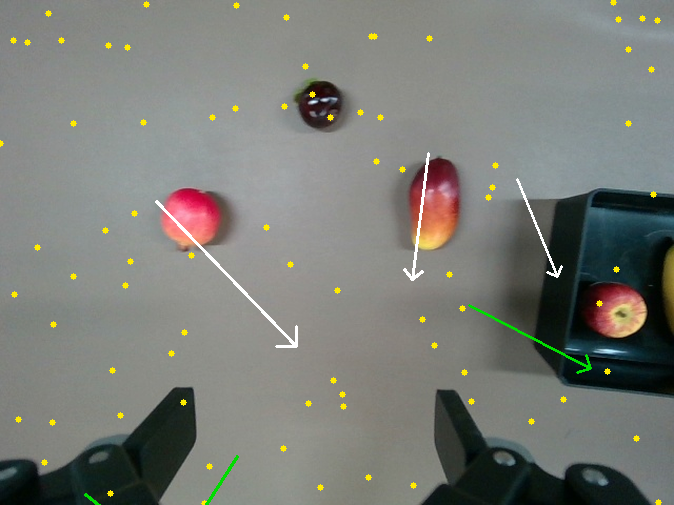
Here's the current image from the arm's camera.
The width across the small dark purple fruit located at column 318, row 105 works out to 5.8 cm.
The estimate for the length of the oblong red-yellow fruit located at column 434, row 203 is 11.8 cm.
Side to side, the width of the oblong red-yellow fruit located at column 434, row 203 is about 6.5 cm.
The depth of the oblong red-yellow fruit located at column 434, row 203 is 52.5 cm.
